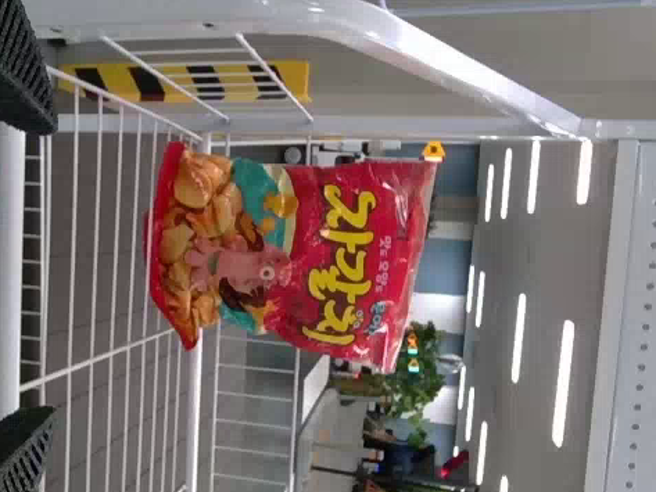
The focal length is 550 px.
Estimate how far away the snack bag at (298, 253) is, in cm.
43.1
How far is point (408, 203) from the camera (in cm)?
42.7
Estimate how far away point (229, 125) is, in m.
0.476
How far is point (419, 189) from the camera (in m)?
0.433
